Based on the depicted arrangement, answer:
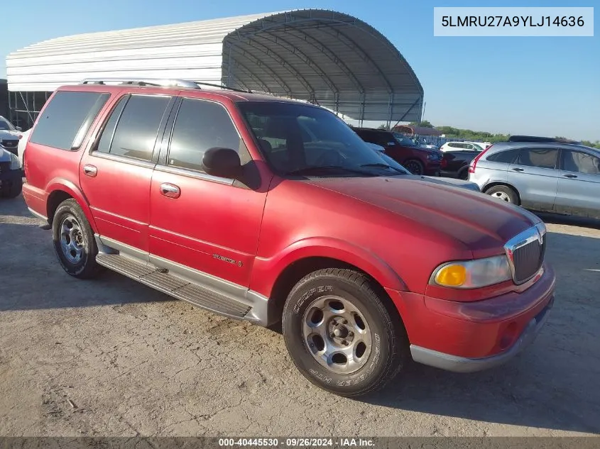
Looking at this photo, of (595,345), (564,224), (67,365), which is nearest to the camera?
(67,365)

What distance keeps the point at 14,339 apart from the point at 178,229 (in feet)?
4.78

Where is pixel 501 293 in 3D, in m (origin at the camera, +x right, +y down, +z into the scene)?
(1.19, 0.41, 2.76)

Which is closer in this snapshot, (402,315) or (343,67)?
(402,315)

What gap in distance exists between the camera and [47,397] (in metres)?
2.84

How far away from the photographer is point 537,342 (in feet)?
13.0

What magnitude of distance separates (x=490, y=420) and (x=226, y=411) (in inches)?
63.5

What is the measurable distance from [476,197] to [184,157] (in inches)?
89.8

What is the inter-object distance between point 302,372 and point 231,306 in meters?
0.71

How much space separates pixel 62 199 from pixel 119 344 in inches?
87.0

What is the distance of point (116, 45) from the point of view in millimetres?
21078

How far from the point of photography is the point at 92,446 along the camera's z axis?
2.46m

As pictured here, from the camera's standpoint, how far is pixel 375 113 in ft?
93.8

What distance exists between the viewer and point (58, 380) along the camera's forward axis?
302 centimetres

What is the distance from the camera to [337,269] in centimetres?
292

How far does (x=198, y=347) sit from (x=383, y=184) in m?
1.85

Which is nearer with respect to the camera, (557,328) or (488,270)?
(488,270)

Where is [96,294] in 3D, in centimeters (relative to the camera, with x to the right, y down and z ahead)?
(-194, 66, 446)

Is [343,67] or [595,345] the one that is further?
[343,67]

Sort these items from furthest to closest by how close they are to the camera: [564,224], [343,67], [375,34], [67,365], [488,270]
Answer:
1. [343,67]
2. [375,34]
3. [564,224]
4. [67,365]
5. [488,270]

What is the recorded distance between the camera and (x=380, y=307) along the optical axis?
8.93ft

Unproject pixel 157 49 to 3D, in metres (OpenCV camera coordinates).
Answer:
(-5.72, -7.03, 18.73)

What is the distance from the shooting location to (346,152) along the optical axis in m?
3.98
